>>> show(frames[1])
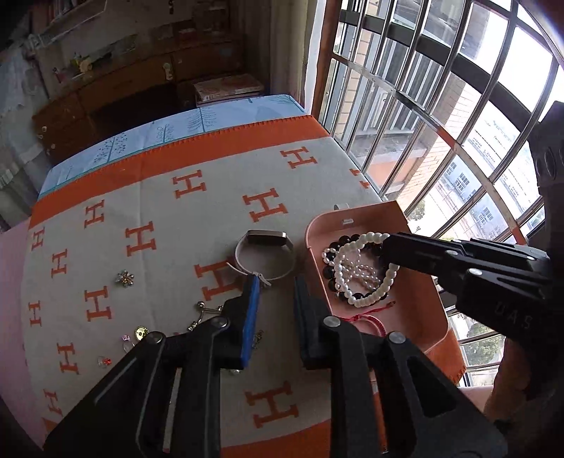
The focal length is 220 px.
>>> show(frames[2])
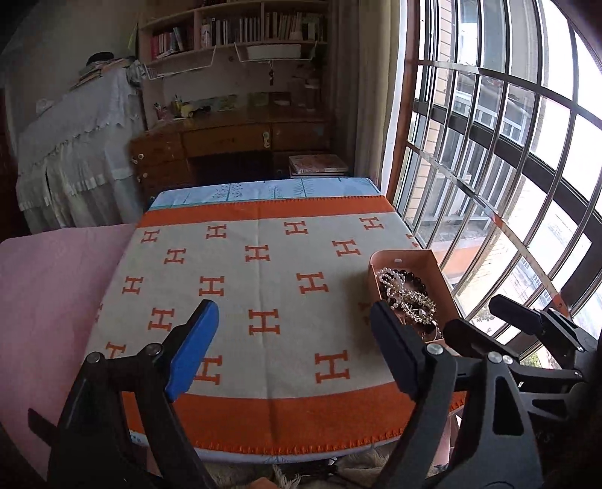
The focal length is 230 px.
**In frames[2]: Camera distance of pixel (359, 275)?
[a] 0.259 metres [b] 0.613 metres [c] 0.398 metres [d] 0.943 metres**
c

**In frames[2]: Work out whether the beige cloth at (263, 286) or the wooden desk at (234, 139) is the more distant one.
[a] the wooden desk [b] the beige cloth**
a

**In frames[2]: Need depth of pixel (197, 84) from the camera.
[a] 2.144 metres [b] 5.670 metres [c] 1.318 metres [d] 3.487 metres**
c

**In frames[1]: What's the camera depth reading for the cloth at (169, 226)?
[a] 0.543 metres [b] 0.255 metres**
b

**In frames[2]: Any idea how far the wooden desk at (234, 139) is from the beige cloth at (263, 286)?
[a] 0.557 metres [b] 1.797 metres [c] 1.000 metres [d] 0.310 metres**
c

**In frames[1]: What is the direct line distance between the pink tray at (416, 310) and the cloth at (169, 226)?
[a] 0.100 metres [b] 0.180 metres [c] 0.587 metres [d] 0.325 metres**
d

